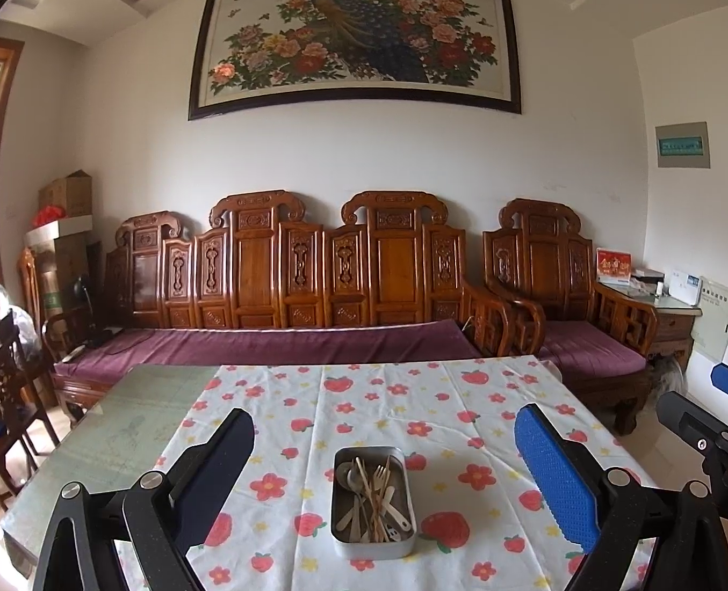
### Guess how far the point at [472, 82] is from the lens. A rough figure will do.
The picture puts the point at [472, 82] at a depth of 1.4 metres.

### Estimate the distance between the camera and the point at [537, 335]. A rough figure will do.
The camera is separated from the point at [537, 335] by 1.1 metres.

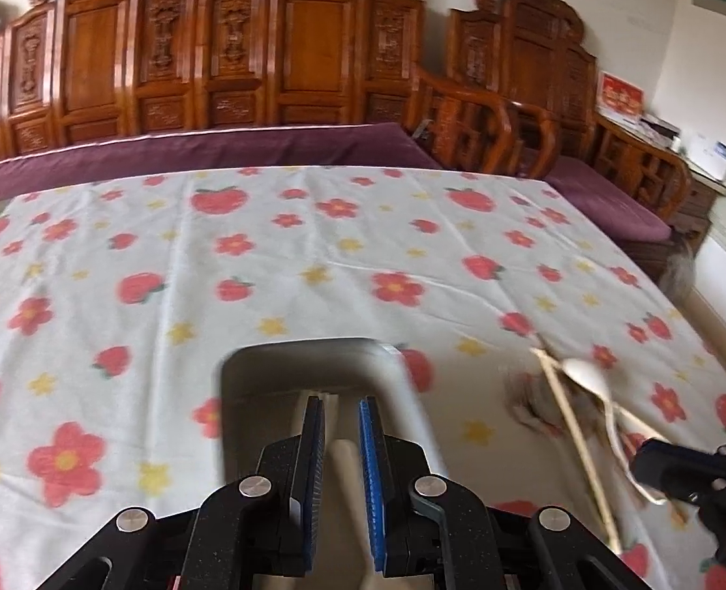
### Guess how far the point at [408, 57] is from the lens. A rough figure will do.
The picture puts the point at [408, 57] at a depth of 1.1 metres.

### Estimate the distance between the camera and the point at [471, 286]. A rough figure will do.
The camera is separated from the point at [471, 286] by 0.4 metres.

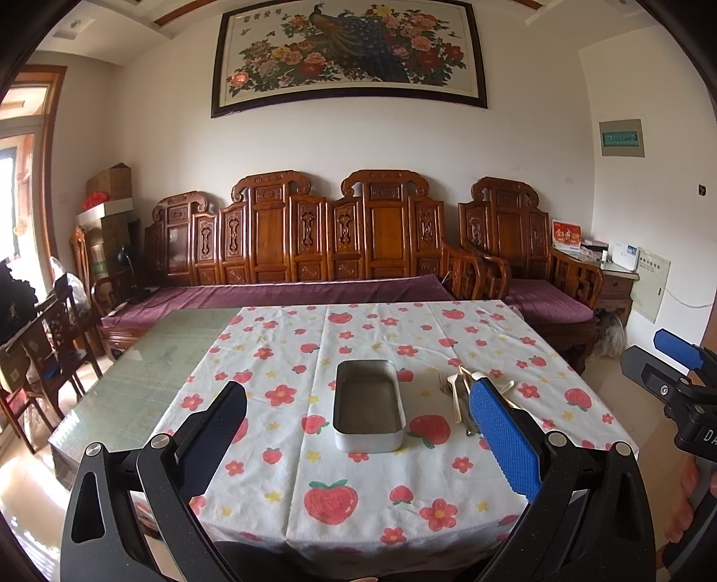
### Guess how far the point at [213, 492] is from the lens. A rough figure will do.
The picture puts the point at [213, 492] at a depth of 0.3 metres.

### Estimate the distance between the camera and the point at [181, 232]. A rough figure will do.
The camera is separated from the point at [181, 232] by 1.6 metres.

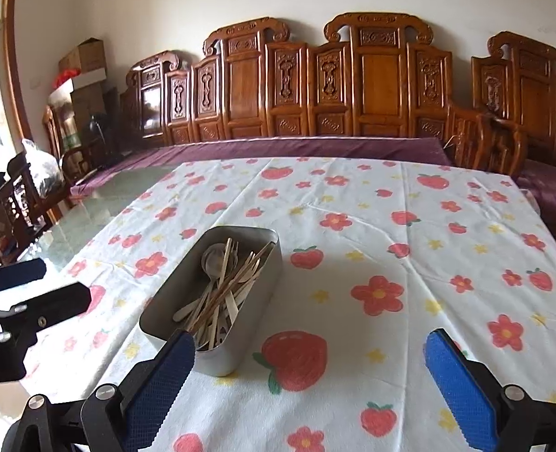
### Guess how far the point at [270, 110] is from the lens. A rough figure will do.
The picture puts the point at [270, 110] at a depth of 1.4 metres.

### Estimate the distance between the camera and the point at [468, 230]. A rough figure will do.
The camera is separated from the point at [468, 230] by 0.4 metres.

